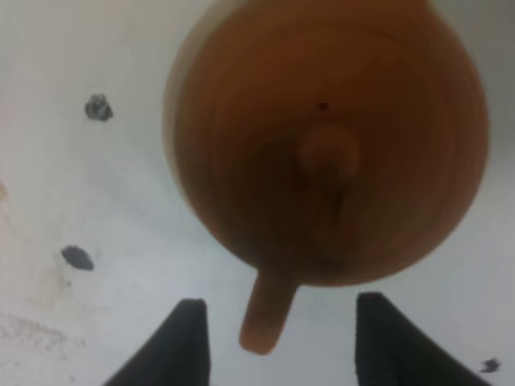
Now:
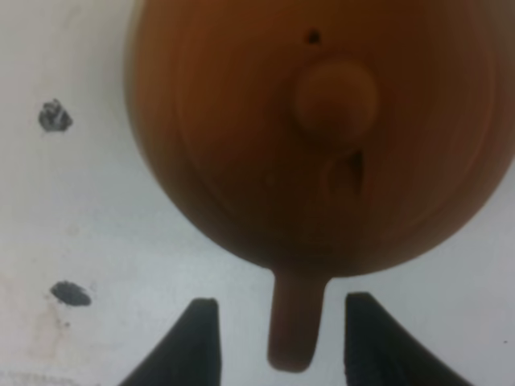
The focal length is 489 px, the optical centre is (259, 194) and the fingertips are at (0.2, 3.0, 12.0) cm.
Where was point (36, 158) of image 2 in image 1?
[76, 138]
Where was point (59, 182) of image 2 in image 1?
[90, 162]
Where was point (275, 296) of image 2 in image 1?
[256, 288]
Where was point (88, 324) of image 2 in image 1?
[86, 286]
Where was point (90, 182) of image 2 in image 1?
[116, 167]
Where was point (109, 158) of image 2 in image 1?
[138, 151]
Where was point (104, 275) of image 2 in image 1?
[109, 247]
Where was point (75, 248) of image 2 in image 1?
[90, 220]
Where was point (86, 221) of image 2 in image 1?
[105, 198]
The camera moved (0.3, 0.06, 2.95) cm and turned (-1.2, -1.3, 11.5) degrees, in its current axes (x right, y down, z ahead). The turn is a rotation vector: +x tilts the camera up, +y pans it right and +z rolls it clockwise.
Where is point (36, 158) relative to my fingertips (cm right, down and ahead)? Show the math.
In image 1: (76, 138)
Lens distortion: small
With the camera's turn undone = (76, 138) rotated by (1.2, 1.3, -11.5) degrees = (80, 164)
Disparity in x = 80 - 36 = 44 px
Pixels from centre = 80 - 259 = -179 px
Depth = (focal length * move right - pixels from centre * move ahead) / disparity = (489 * 0.3 - (-179) * 2.95) / 44 = (146.7 - (-528.05)) / 44 = 674.75 / 44 = 15.3 cm
Right of the camera = (x - centre x) * depth / focal length = (36 - 259) * 15.3 / 489 = -7.0 cm
Down from the camera = (y - centre y) * depth / focal length = (158 - 194) * 15.3 / 489 = -1.1 cm
From the fingertips = (right, down, depth) - fingertips = (-7.0, -1.1, 15.3) - (0.2, 3.0, 12.0) = (-7.2, -4.1, 3.3) cm
Between the fingers? no
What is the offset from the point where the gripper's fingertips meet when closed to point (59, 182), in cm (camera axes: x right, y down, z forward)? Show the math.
In image 1: (90, 162)
Lens distortion: small
With the camera's turn undone = (90, 162) rotated by (1.2, 1.3, -11.5) degrees = (98, 185)
Disparity in x = 98 - 59 = 39 px
Pixels from centre = 98 - 259 = -161 px
Depth = (focal length * move right - pixels from centre * move ahead) / disparity = (489 * 0.3 - (-161) * 2.95) / 39 = (146.7 - (-474.95)) / 39 = 621.65 / 39 = 15.9 cm
Right of the camera = (x - centre x) * depth / focal length = (59 - 259) * 15.9 / 489 = -6.5 cm
Down from the camera = (y - centre y) * depth / focal length = (182 - 194) * 15.9 / 489 = -0.4 cm
From the fingertips = (right, down, depth) - fingertips = (-6.5, -0.4, 15.9) - (0.2, 3.0, 12.0) = (-6.7, -3.4, 3.9) cm
Between the fingers? no
